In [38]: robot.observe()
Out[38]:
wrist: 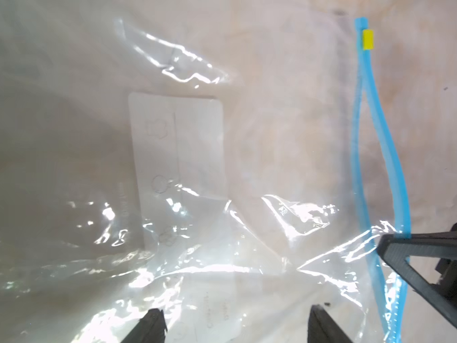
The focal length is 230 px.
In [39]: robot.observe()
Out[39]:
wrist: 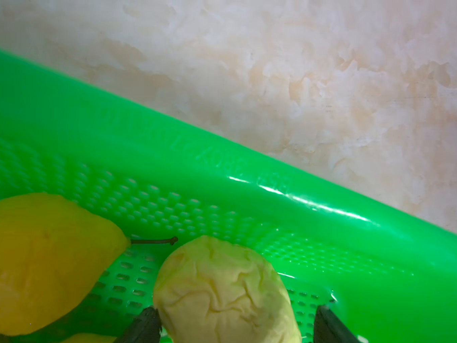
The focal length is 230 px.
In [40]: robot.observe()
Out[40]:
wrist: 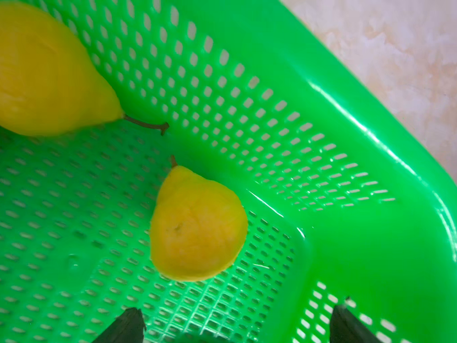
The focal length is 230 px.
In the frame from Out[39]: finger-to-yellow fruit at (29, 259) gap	0.082 metres
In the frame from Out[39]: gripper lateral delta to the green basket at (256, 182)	0.008 metres right
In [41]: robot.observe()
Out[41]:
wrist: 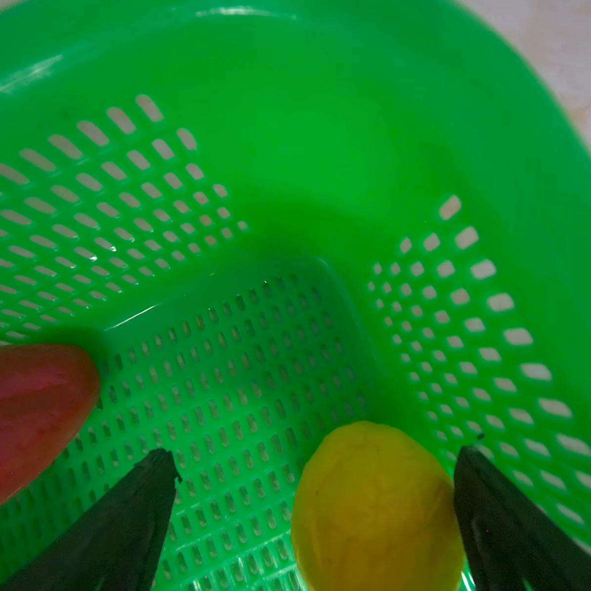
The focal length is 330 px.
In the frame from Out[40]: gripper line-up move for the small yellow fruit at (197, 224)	0.016 metres left and 0.026 metres up
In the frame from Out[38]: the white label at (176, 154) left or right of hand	Left
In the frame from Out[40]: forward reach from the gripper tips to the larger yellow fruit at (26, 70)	0.043 metres
